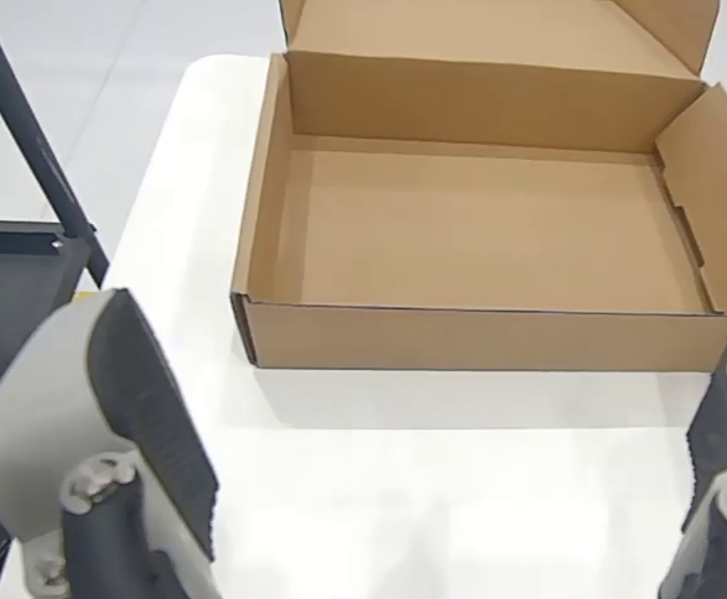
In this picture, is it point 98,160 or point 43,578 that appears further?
point 98,160

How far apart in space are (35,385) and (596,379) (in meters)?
0.317

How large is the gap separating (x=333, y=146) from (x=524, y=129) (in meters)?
0.145

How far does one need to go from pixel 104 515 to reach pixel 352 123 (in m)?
0.399

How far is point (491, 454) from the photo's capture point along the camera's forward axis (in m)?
0.313

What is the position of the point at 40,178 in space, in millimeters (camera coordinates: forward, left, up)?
(544, 289, 108)

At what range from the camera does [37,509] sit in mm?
88

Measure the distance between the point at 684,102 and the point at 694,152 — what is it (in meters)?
0.043

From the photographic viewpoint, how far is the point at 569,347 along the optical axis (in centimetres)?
32.0

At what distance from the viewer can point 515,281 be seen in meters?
0.387

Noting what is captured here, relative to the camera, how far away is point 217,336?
0.357m

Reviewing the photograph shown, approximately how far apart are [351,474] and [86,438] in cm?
23.3

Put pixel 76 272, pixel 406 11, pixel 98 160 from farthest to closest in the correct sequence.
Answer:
pixel 98 160, pixel 76 272, pixel 406 11

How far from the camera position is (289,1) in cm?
44.6

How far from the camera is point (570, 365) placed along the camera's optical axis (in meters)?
0.336

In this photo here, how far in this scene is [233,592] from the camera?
10.64 inches

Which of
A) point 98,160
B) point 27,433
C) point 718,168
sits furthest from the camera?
point 98,160

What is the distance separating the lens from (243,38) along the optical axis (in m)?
1.510

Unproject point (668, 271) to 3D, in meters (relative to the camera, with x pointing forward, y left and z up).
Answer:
(0.397, -0.212, 0.020)

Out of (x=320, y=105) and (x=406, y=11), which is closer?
(x=320, y=105)

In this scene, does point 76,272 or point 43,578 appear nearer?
point 43,578

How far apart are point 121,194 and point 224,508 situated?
1021 millimetres

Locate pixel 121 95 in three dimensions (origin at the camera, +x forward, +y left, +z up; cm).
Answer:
(135.6, 53.9, 45.6)
